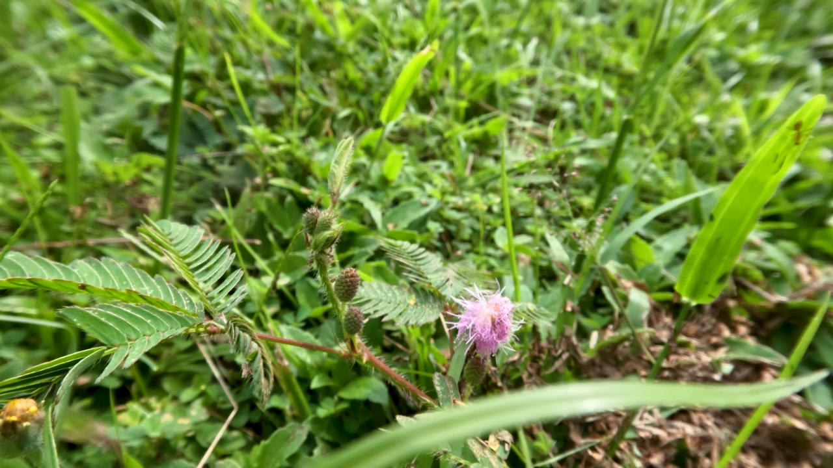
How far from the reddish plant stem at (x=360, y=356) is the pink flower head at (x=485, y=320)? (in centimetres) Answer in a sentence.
Going straight from the pink flower head at (x=485, y=320) to the reddish plant stem at (x=360, y=356) covers 3.4 centimeters.

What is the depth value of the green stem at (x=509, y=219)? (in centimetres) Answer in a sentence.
Measured from the camera, the green stem at (x=509, y=219) is 17.3 centimeters away.

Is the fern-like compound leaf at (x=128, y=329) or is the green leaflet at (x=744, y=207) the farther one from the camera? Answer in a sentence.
Of the fern-like compound leaf at (x=128, y=329) and the green leaflet at (x=744, y=207), the camera is farther from the green leaflet.

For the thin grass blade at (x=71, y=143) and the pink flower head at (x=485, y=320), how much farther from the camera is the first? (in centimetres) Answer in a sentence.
The range offset of the thin grass blade at (x=71, y=143) beyond the pink flower head at (x=485, y=320) is 7.9 centimeters.

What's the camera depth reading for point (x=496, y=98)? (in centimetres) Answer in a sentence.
Point (x=496, y=98) has a depth from the camera of 30.1 centimeters.

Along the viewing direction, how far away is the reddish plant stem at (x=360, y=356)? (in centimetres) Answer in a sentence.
The range from the camera to the reddish plant stem at (x=360, y=356) is 14.1 centimeters.

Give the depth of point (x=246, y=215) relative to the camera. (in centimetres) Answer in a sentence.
The camera is separated from point (x=246, y=215) by 21.6 centimeters.

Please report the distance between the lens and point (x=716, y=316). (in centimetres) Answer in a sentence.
Point (x=716, y=316) lies at roughly 21.4 centimeters from the camera.

